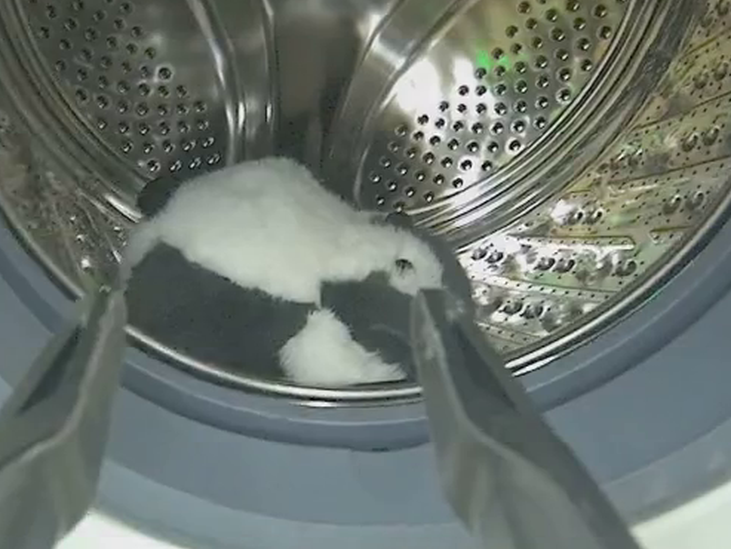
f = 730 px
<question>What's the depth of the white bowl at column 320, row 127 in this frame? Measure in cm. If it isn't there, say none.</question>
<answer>none</answer>
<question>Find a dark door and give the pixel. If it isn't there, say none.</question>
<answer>none</answer>
